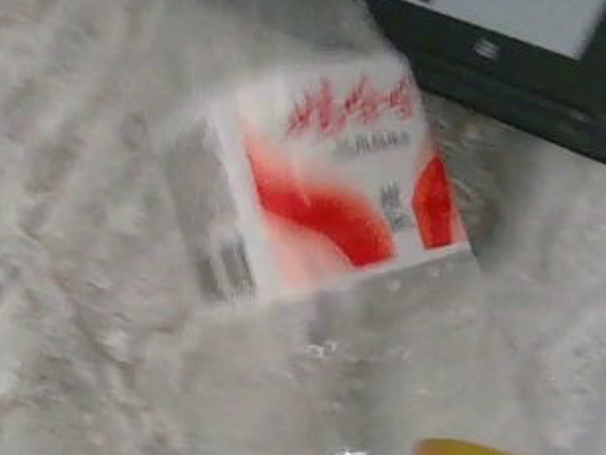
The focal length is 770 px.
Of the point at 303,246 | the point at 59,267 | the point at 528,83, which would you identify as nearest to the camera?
the point at 303,246

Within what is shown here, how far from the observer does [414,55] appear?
0.211m

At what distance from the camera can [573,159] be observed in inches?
9.00

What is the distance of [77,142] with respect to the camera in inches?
12.90

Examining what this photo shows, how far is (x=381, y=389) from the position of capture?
0.829ft

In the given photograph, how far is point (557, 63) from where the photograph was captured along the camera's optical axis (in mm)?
192

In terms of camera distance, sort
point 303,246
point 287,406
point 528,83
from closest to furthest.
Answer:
point 303,246 → point 528,83 → point 287,406

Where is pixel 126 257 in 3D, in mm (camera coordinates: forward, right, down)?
(309, -73, 12)

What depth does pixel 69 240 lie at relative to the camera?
1.070 feet

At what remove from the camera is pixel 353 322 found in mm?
258

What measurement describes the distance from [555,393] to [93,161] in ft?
0.658

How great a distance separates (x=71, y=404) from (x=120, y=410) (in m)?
0.029

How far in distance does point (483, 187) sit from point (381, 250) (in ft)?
0.250

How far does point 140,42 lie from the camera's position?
313 mm

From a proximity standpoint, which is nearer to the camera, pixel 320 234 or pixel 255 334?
pixel 320 234

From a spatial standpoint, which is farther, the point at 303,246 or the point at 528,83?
the point at 528,83

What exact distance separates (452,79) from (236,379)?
5.30 inches

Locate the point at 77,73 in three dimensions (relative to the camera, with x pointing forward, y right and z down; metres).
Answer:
(0.330, -0.101, -0.069)

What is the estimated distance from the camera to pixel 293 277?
0.171m

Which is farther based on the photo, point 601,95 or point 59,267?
point 59,267

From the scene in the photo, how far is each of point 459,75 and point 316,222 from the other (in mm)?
64

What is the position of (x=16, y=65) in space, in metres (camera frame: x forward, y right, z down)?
(0.352, -0.138, -0.078)

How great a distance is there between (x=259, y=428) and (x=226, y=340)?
3.3 cm
